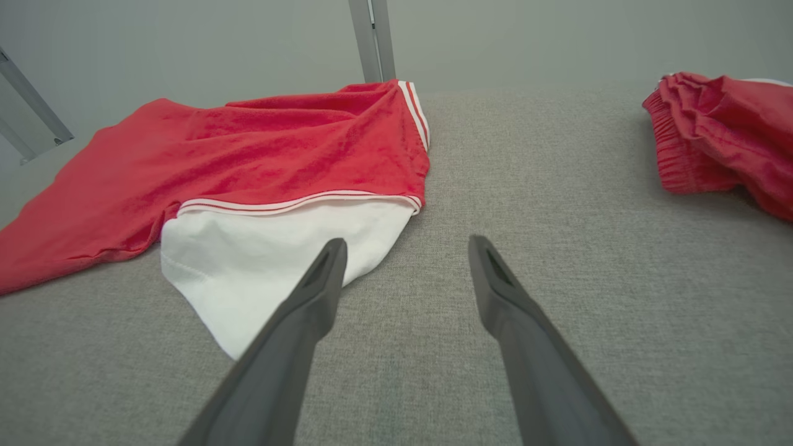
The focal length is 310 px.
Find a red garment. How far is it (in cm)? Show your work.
Position in the image: (722, 118)
Edge pixels: (715, 190), (725, 76)
Size in pixels = √((725 − 715)² + (190 − 76)²) = 114 px
Actual size ≈ 6.4 cm
Distance = focal length × actual size ÷ size in pixels = 310 × 6.4 ÷ 114 = 17.4 cm
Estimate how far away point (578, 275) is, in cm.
16.4
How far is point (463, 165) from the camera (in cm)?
24.4
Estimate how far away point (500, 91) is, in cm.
36.6
